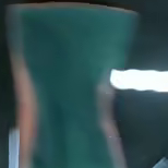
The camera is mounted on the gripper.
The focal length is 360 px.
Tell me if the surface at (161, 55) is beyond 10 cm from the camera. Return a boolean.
True

